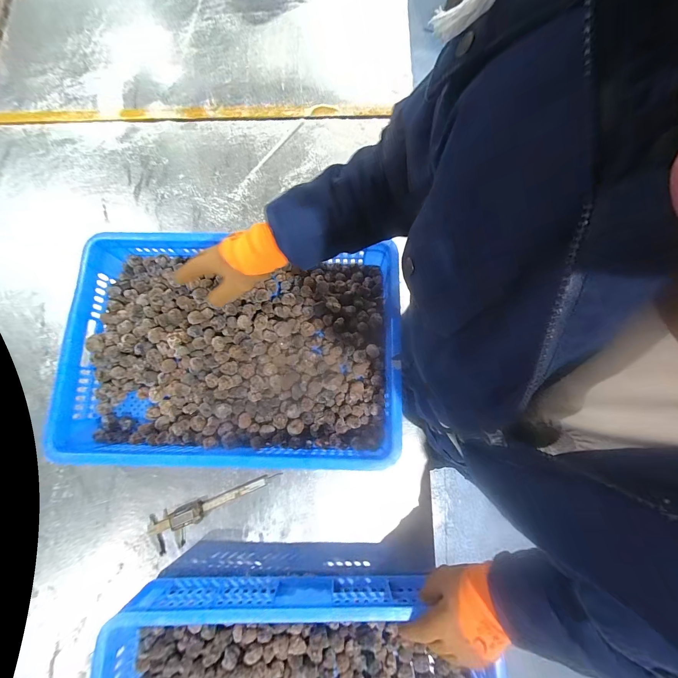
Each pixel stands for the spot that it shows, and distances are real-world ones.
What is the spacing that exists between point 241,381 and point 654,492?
56.1 centimetres

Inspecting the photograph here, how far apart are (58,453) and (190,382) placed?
218 millimetres

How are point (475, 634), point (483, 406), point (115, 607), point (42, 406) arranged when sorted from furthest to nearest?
point (42, 406) > point (115, 607) > point (475, 634) > point (483, 406)

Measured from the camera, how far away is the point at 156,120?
0.74 meters

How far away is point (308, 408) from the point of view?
1.844ft

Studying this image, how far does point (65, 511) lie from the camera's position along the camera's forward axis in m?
0.57

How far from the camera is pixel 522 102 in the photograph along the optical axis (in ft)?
0.50

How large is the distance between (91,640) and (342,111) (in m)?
1.20

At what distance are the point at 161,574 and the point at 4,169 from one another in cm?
96.4

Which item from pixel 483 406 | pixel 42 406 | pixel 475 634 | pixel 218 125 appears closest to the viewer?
pixel 483 406

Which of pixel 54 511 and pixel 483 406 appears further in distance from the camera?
pixel 54 511

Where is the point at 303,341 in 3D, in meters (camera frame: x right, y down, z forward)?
(-0.070, 0.006, 0.601)

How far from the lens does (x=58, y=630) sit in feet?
1.76

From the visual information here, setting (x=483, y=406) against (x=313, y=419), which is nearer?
(x=483, y=406)

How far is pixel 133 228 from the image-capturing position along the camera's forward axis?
2.240 ft

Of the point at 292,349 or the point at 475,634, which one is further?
the point at 292,349

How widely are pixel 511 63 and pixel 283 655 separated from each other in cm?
73.8

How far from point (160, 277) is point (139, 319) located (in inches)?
3.57

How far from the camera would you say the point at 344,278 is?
2.049 feet

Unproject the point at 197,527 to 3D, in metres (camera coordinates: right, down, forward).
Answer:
(-0.261, 0.346, 0.558)

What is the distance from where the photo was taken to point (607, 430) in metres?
0.16

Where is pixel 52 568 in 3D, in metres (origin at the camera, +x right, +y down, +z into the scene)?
(-0.530, 0.424, 0.561)

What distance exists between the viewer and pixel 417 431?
595 mm
